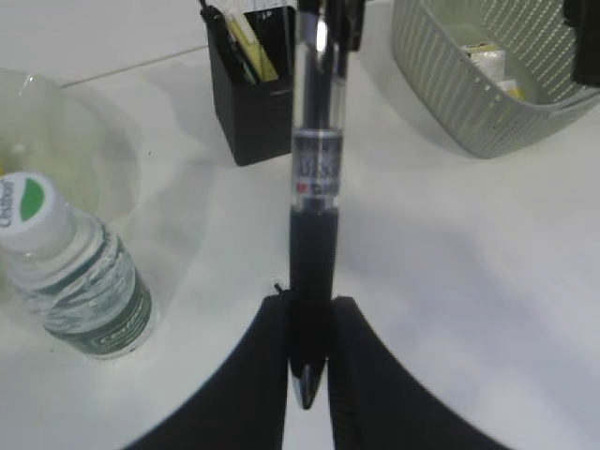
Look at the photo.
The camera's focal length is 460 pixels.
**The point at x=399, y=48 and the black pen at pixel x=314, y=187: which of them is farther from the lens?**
point at x=399, y=48

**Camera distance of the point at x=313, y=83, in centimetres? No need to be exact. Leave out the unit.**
9

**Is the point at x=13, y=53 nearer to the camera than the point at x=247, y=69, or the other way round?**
point at x=247, y=69

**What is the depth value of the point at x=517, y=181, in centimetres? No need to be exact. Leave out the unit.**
44

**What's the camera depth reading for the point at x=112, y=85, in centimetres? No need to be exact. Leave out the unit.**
46

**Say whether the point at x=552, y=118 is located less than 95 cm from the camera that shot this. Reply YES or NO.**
YES

